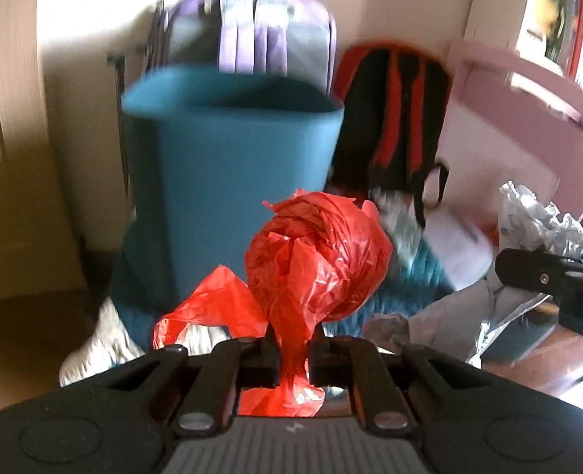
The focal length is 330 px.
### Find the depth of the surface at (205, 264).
Around 14.1 inches.

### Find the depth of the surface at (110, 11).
Around 20.3 inches.

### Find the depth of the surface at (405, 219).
Around 28.1 inches.

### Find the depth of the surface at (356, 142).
Around 26.7 inches.

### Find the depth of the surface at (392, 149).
Around 26.8 inches.

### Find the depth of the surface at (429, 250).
Around 25.1 inches.

